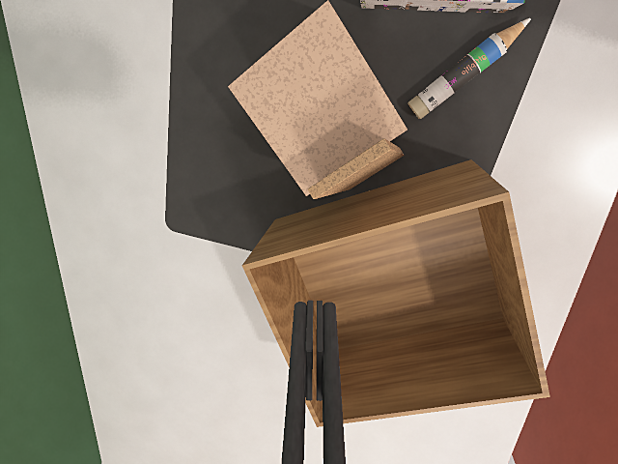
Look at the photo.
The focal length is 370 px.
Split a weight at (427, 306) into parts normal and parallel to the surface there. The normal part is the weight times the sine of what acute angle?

90°.

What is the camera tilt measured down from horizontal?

66°.

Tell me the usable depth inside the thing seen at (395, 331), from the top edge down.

10cm.

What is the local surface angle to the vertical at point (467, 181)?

0°.

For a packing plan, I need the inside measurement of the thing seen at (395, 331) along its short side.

16cm.

